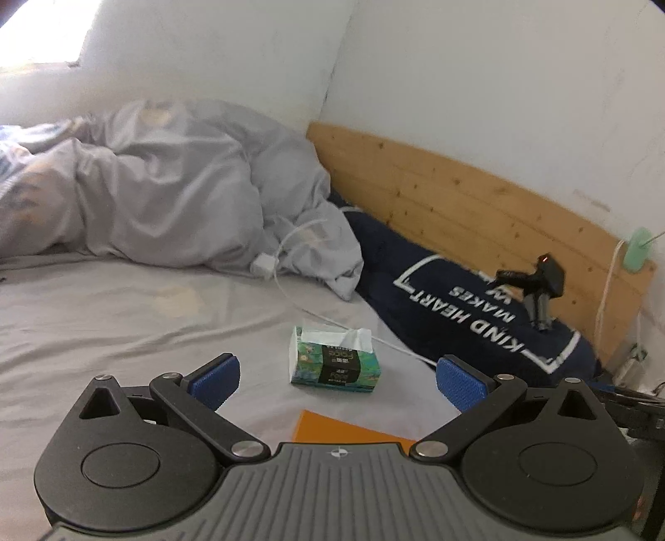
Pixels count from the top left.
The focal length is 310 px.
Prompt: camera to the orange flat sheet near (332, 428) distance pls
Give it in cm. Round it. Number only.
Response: 29

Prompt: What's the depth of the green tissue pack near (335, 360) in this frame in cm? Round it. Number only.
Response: 39

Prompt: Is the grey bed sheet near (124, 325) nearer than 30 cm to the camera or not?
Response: No

